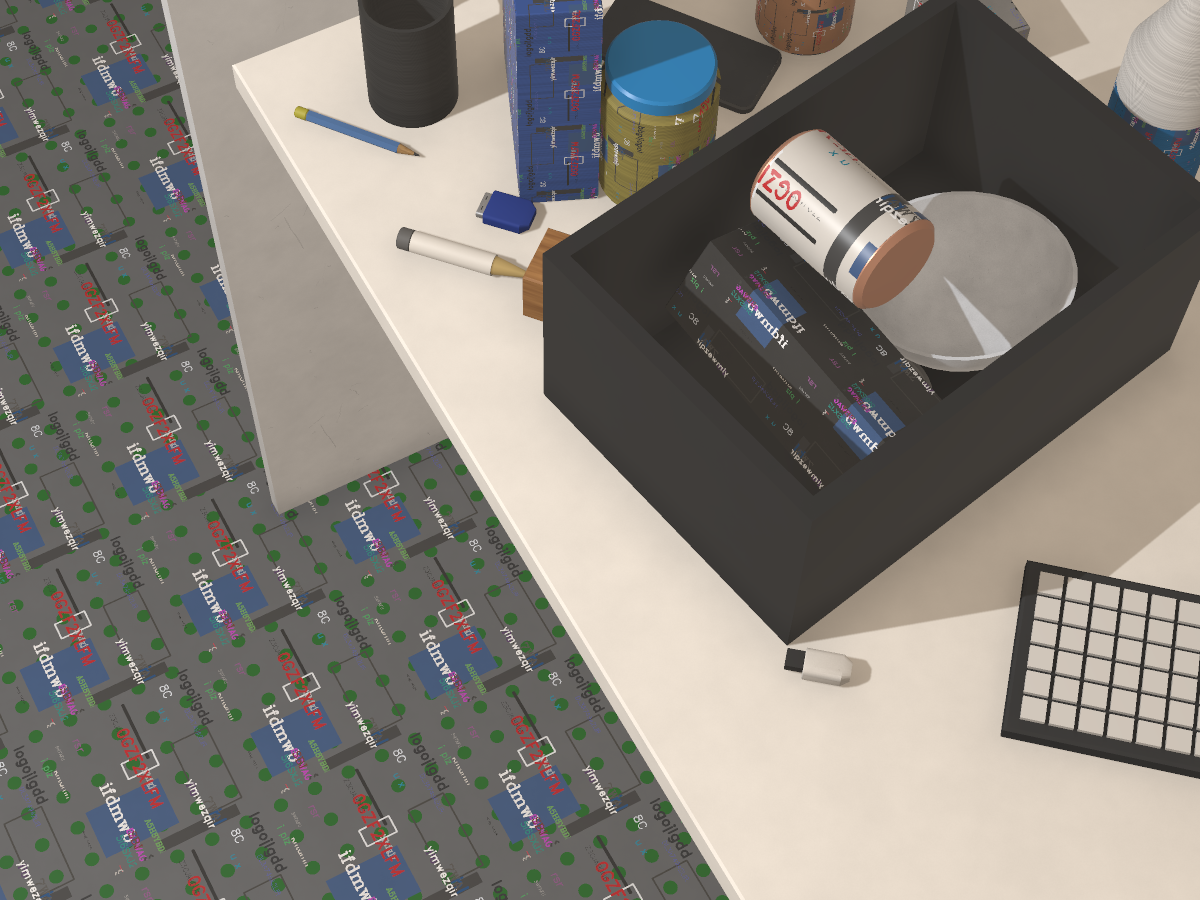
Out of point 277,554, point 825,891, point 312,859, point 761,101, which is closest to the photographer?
point 825,891

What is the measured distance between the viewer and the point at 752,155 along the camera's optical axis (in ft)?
4.962

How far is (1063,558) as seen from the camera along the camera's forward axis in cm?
152.0

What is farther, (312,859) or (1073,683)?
(312,859)

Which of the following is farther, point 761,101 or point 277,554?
point 277,554

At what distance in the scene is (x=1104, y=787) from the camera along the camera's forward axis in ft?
4.698

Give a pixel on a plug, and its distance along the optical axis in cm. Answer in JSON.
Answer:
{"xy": [506, 212], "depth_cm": 165.4}

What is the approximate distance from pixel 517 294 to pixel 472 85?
0.205 metres

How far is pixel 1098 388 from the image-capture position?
1.556m

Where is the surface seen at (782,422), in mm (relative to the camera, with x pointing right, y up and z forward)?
(124, 19, 1496)

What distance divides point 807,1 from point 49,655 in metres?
1.231

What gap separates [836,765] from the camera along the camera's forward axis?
1437mm

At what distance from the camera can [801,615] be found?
4.775 feet

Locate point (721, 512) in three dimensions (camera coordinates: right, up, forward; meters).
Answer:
(0.080, -0.041, 1.442)

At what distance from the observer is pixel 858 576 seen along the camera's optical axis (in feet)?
4.859

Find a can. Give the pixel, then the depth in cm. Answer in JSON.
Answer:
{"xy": [842, 218], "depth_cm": 144.0}

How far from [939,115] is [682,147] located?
0.208 m

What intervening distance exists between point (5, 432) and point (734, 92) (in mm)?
1228

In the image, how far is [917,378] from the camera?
58.61 inches
